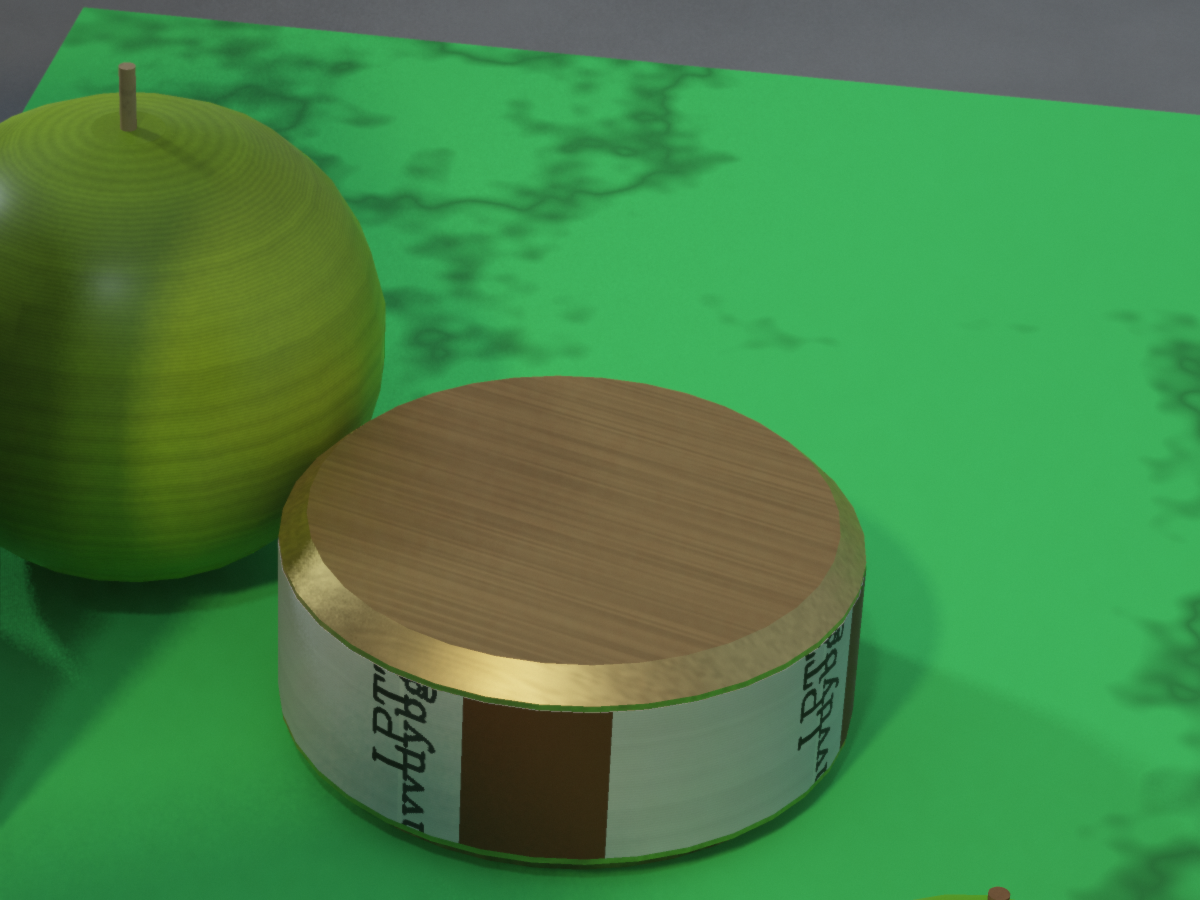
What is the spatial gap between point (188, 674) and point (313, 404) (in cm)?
4.6

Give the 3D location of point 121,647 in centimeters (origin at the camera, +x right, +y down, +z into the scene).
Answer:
(-7.2, 3.0, 57.9)

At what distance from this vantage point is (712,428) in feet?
1.882

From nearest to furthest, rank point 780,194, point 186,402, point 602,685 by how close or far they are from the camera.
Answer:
point 602,685
point 186,402
point 780,194

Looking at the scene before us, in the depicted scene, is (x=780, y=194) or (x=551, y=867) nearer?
(x=551, y=867)

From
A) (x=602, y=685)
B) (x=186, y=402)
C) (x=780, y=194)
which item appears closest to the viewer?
(x=602, y=685)

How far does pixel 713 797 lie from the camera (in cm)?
53.3

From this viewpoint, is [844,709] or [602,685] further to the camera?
[844,709]

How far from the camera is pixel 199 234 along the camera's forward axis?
1.823 feet

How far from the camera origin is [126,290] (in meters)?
0.551

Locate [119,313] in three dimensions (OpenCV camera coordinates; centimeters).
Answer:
(-6.9, -2.0, 55.0)

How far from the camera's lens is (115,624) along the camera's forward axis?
1.918 feet

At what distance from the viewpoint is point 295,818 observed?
545mm

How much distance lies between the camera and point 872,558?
23.99 inches

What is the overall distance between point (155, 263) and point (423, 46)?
0.711 ft

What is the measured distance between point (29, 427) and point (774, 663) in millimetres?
115

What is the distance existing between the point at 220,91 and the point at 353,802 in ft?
0.767

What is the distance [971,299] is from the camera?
682mm

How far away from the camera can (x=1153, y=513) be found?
624 mm

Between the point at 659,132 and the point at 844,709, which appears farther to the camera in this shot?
the point at 659,132

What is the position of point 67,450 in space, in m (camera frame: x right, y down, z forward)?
(-0.077, 0.000, 0.554)

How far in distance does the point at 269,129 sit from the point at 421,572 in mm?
86

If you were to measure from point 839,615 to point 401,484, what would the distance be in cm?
6.7
